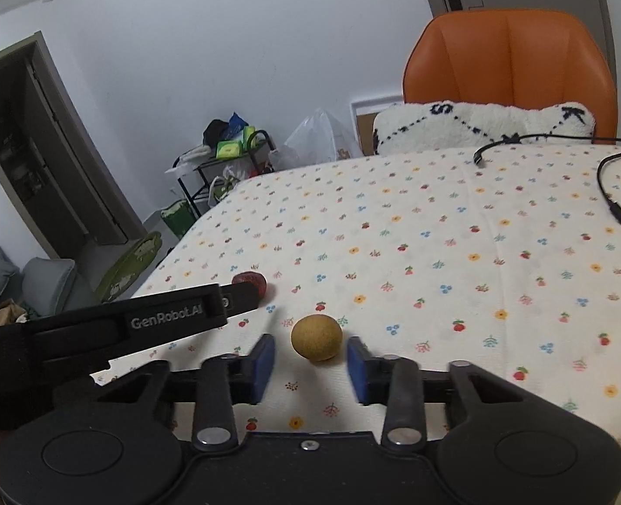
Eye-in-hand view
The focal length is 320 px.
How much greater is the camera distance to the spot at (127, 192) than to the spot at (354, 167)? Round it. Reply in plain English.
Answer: 1.9 m.
